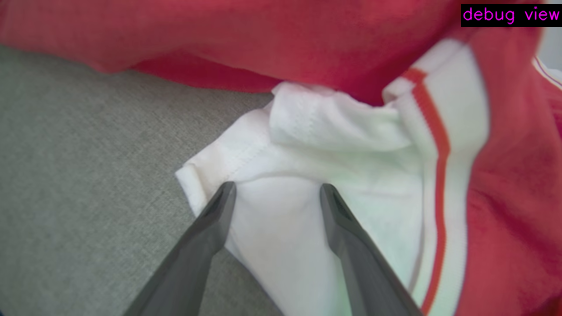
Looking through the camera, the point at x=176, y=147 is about 4 in away.
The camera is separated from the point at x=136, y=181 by 3 in.
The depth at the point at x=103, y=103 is 4 in.
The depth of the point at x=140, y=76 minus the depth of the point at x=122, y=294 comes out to 1 in.
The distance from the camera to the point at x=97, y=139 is 4 in.
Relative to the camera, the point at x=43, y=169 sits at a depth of 4 in.
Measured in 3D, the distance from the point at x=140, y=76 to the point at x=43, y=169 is 2 in.
